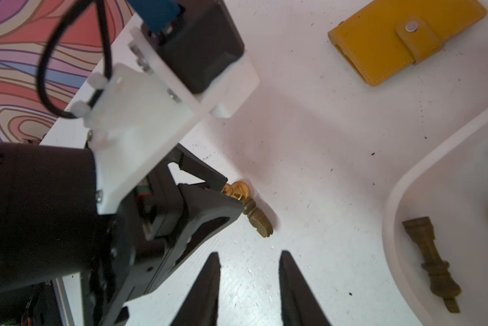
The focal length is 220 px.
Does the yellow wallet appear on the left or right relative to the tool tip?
right

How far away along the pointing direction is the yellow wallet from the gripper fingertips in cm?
16.9 cm

